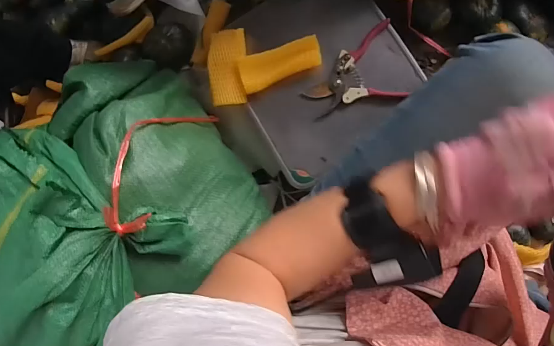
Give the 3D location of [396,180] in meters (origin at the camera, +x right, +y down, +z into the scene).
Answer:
(0.084, 0.005, 0.258)

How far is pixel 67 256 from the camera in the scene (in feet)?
1.353

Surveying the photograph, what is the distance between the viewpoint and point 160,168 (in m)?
0.540

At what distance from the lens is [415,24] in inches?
25.48

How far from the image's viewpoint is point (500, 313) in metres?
0.359

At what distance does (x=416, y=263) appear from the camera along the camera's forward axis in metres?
0.260

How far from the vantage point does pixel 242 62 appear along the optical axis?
629 mm

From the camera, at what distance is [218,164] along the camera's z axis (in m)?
0.610

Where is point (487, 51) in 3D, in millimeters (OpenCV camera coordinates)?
(186, -110, 287)

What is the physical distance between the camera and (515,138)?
0.206 metres

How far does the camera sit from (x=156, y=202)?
525mm

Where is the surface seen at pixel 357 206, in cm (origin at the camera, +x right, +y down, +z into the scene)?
(5.8, 2.4, 27.0)
